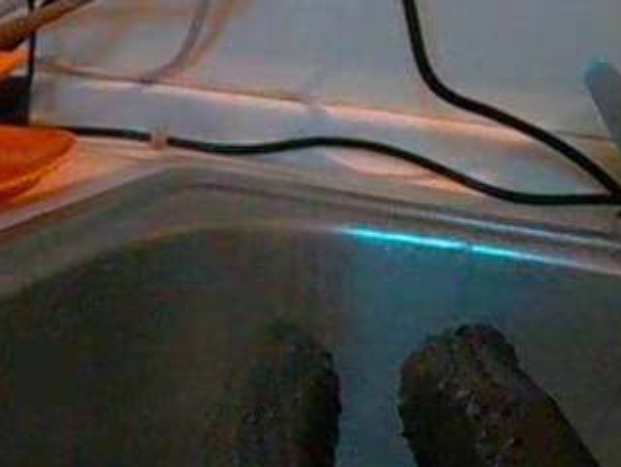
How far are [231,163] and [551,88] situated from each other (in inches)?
7.29

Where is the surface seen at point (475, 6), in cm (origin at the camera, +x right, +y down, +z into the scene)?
(9.0, -12.3, 43.4)

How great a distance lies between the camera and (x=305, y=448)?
0.07 m

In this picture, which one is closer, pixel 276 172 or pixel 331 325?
pixel 331 325

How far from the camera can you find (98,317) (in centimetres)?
32.3

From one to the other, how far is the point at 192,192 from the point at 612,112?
207 mm

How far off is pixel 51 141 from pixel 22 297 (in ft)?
0.46

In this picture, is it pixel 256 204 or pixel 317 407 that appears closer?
pixel 317 407

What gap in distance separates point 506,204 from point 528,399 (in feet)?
1.20

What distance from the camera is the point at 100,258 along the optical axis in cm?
32.8

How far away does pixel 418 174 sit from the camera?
45.3cm

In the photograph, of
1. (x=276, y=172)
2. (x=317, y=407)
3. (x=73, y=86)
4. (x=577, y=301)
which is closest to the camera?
(x=317, y=407)

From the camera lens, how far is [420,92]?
18.13 inches

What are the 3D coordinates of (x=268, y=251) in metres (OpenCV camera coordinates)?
(-0.021, 0.009, 0.382)

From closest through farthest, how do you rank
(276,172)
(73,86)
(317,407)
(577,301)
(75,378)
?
(317,407) → (75,378) → (577,301) → (276,172) → (73,86)

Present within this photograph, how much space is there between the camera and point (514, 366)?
3.38 inches

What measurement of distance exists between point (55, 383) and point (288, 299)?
124 millimetres

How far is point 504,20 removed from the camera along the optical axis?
1.413 feet

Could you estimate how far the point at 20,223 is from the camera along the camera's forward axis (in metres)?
0.34

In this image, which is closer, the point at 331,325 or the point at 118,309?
the point at 118,309

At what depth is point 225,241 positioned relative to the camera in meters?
0.38

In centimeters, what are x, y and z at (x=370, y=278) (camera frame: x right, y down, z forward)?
(2.9, 2.3, 38.5)

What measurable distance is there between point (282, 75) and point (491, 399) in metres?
0.43
